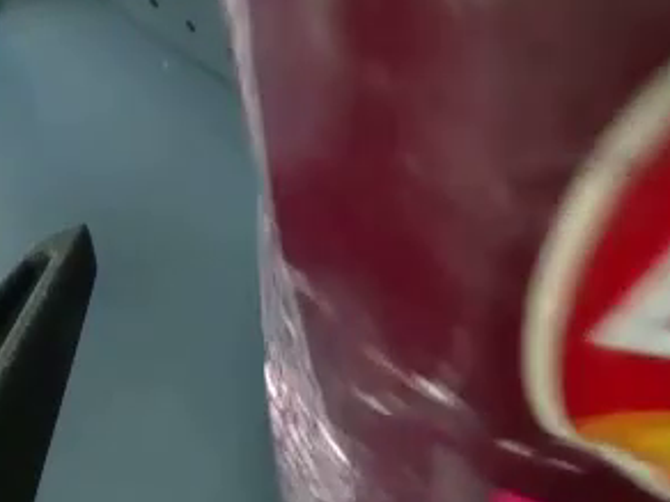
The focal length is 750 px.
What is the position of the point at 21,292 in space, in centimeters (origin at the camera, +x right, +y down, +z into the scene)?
(-4.3, 0.6, 10.2)

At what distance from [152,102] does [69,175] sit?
1.94 inches

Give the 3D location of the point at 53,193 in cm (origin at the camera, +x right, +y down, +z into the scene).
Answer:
(-11.0, -2.2, 29.4)

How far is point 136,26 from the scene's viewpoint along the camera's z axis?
0.350 m

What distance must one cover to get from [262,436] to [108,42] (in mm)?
211

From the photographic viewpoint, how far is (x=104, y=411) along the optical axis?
231 millimetres

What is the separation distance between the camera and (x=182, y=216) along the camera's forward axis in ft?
0.933

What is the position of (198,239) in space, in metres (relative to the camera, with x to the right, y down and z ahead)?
(-0.050, -0.004, 0.276)

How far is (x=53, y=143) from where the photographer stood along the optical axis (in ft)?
1.023

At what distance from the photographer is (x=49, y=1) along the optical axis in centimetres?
36.2

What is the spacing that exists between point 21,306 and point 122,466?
133 millimetres

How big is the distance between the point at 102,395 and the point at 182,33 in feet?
0.542

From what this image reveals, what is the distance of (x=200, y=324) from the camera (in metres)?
0.251

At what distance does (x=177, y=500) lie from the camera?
0.211 meters

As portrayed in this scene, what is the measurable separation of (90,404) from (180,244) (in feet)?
0.224

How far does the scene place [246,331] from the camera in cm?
24.8

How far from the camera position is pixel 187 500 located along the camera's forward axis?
0.211 m
